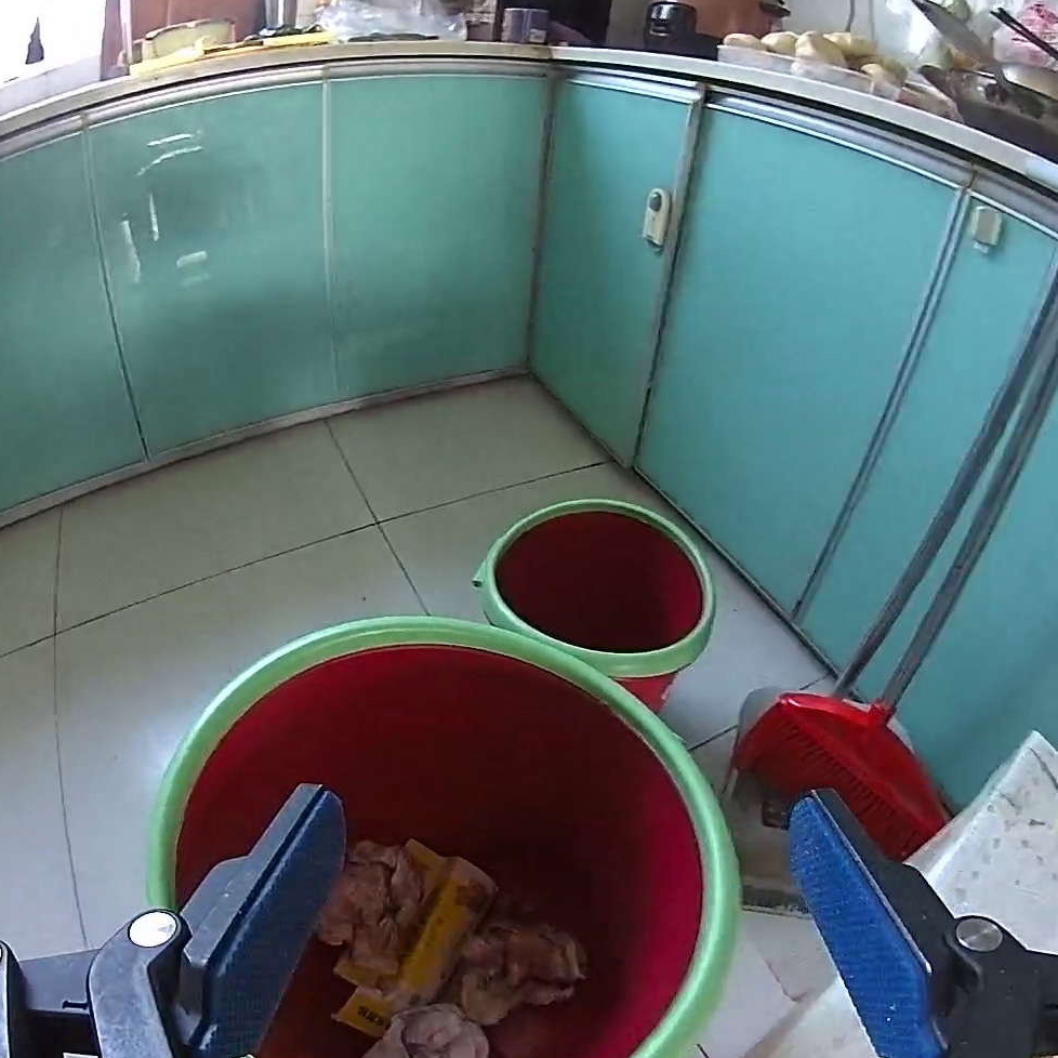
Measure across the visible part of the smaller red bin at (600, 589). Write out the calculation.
Actual span ~ 24.9 cm
Opposite edges: (506, 530), (709, 638)
Span in the image = sqrt((709 - 506)**2 + (638 - 530)**2) = 230 px
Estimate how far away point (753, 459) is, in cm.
92.5
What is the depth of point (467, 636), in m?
0.321
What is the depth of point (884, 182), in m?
0.562
